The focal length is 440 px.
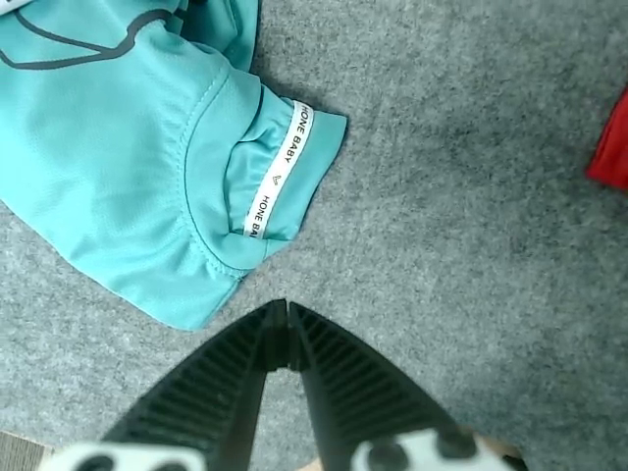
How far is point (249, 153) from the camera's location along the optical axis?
208 millimetres

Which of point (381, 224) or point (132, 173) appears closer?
point (132, 173)

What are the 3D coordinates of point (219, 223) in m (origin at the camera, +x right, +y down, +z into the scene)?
(-0.045, -0.006, 0.212)

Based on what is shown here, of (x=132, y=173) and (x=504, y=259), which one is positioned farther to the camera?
(x=504, y=259)

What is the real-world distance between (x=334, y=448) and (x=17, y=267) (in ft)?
0.789

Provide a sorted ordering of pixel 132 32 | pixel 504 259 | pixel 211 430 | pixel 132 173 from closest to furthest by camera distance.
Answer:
pixel 211 430
pixel 132 32
pixel 132 173
pixel 504 259

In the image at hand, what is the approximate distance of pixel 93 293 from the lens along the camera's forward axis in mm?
249

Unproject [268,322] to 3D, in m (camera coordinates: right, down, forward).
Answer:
(-0.012, 0.024, 0.123)

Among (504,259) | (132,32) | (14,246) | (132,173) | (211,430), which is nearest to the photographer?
(211,430)

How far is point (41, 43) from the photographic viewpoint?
0.178m

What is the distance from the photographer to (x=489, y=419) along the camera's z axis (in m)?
0.236

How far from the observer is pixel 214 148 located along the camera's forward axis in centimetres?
20.5

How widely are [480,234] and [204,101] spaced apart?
0.145 meters

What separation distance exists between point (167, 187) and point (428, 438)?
0.550ft

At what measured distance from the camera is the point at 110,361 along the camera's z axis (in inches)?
10.04

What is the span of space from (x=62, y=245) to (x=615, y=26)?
0.274m

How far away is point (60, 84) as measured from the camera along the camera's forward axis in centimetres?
18.5

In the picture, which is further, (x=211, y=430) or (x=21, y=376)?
(x=21, y=376)

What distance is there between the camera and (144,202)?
0.205 m

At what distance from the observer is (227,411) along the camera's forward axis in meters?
0.088

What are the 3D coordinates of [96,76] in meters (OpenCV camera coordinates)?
(-0.091, -0.068, 0.187)

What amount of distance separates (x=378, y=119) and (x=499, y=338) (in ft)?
0.420

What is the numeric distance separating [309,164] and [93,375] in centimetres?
17.6
